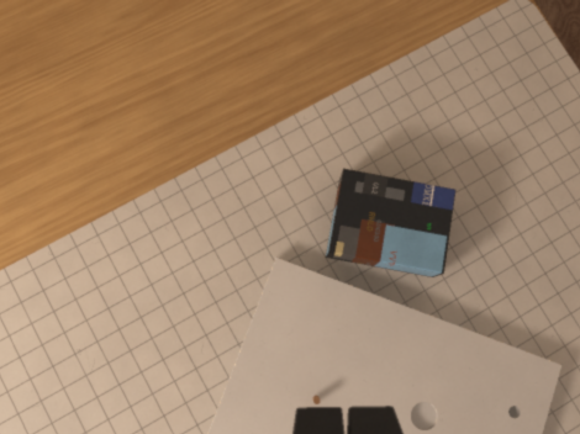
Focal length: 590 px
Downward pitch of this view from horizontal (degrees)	79°
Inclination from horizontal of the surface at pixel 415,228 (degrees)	0°
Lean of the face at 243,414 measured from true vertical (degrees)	90°
